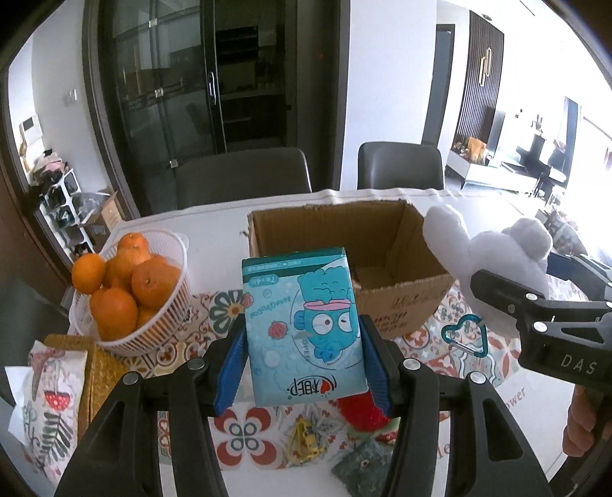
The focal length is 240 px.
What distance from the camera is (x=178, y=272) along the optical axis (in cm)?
32.9

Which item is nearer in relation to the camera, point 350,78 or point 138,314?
point 138,314

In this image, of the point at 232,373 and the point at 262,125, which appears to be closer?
the point at 232,373

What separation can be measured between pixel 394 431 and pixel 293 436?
0.127m

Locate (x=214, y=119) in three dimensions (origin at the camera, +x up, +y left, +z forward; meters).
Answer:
(0.836, 0.525, 1.141)

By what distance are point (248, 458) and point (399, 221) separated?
0.403 metres

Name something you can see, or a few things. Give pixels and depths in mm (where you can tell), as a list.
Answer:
- small yellow trinket [304, 440]: 232 mm
- dark green pouch [360, 468]
- cardboard box [398, 306]: 241 mm
- blue carabiner [465, 338]: 319 mm
- teal tissue pack [304, 329]: 99 mm

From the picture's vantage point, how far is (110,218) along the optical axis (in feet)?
3.860

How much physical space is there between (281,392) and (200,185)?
1.985ft

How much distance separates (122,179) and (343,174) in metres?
1.539

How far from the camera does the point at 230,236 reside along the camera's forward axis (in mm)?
499

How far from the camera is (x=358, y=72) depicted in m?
0.993

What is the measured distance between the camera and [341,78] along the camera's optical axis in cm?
101.5

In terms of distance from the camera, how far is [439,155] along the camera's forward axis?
0.709 m

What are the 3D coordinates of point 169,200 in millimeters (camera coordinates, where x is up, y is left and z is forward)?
(431, 974, 1472)

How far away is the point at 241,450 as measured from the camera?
218mm

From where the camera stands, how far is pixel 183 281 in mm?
322

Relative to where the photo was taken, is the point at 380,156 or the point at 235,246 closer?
the point at 235,246
